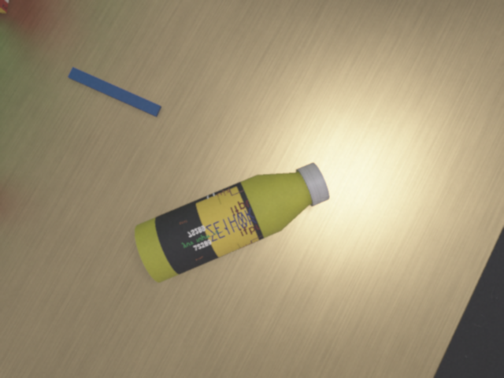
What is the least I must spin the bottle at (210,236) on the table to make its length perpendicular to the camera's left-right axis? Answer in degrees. 65
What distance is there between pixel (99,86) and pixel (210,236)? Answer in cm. 16
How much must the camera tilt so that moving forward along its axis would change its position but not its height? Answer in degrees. 85
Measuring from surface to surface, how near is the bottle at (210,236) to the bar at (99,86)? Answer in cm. 8
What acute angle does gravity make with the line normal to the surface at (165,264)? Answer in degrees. 34
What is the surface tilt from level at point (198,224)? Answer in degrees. 11
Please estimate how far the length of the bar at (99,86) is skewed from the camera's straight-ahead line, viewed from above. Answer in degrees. 68
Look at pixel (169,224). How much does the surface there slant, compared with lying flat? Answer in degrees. 34
